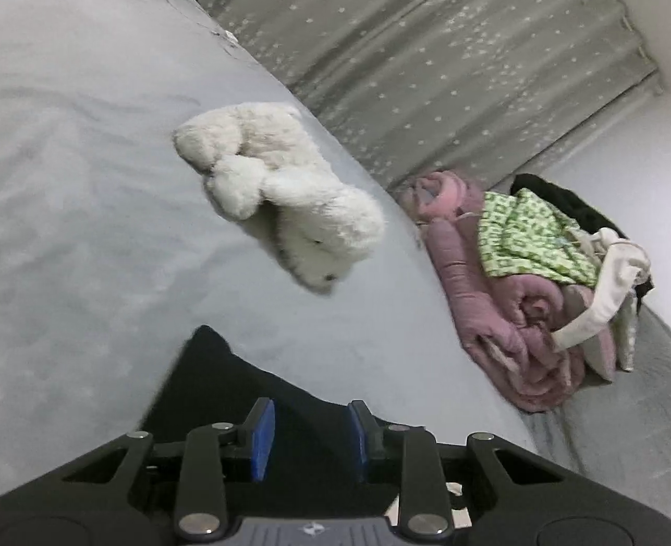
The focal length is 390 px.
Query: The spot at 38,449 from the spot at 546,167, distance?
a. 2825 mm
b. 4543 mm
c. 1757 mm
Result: a
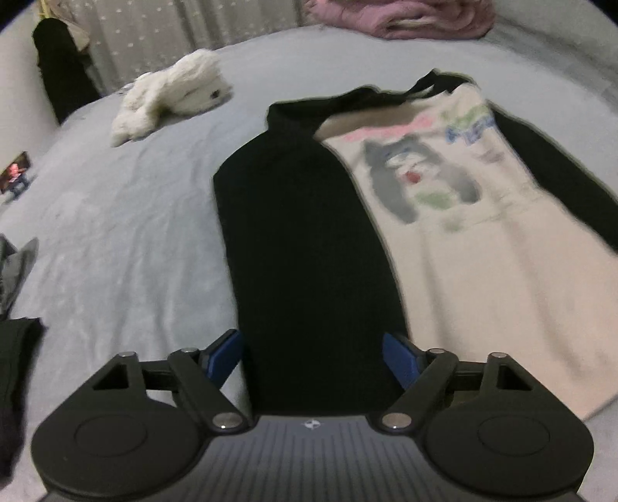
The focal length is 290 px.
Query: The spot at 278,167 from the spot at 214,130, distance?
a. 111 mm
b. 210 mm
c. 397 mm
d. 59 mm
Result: b
